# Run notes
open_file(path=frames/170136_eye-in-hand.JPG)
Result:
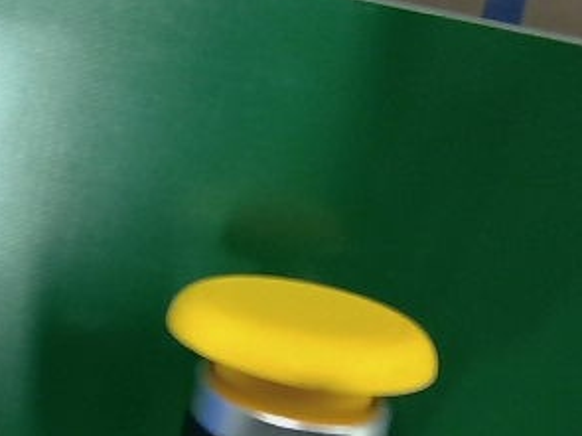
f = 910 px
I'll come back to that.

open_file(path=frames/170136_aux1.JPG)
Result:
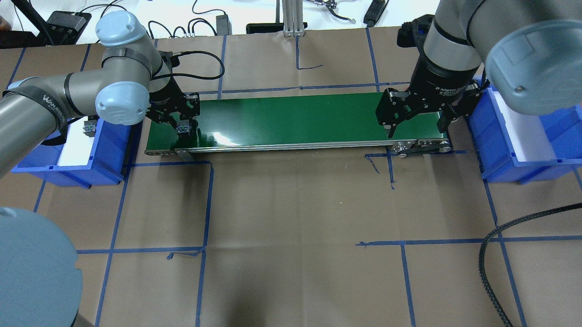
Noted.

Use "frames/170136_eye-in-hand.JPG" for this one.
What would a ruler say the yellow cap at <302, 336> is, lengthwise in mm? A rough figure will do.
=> 42 mm
